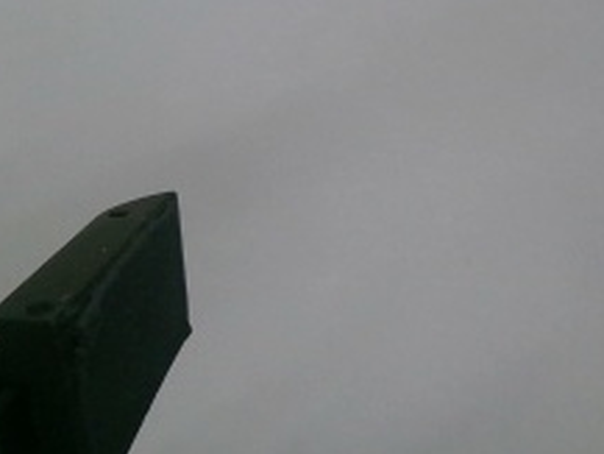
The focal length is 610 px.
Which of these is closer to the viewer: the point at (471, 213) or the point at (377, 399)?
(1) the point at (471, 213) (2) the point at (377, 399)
(2)
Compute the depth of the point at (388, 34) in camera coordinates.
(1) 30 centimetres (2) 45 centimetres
(1)
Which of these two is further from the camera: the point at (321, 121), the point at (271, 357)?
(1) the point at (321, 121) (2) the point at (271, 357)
(1)
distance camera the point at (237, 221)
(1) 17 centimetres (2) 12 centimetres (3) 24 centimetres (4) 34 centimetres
(3)
